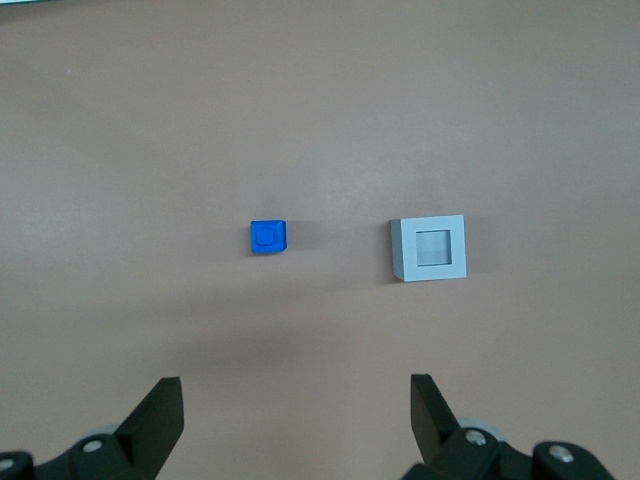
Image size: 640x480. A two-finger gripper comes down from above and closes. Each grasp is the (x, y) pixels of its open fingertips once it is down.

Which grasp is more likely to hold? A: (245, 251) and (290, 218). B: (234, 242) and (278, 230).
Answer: A

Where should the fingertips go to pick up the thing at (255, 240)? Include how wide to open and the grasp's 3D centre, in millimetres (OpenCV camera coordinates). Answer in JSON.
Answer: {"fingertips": [[247, 236], [290, 235]], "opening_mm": 66, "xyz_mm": [-83, -7, 580]}

